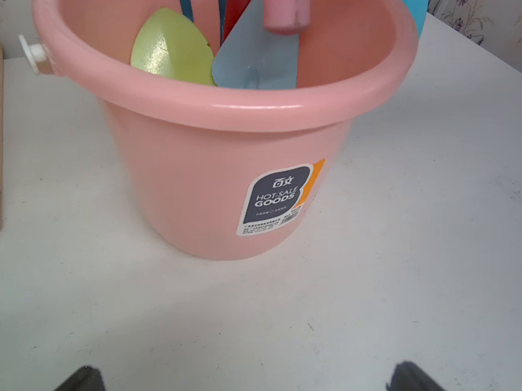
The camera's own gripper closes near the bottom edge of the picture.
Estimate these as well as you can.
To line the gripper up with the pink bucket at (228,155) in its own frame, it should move 1cm to the left and 4cm up.
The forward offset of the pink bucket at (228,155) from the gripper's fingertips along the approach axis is 9cm.
